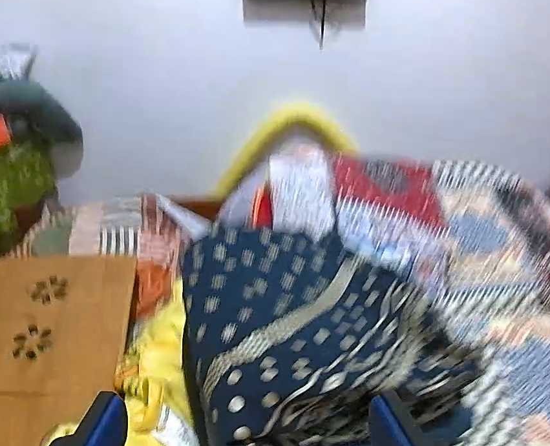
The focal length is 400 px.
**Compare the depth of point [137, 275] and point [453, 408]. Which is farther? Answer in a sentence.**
Seen from the camera, of point [137, 275] and point [453, 408] the further one is point [137, 275].

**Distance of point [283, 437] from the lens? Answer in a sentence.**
The camera sees point [283, 437] at a depth of 8.1 inches.

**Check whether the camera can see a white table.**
nope

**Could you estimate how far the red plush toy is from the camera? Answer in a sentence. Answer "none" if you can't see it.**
none

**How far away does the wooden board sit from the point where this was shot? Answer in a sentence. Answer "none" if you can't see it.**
The depth of the wooden board is 18.2 inches.

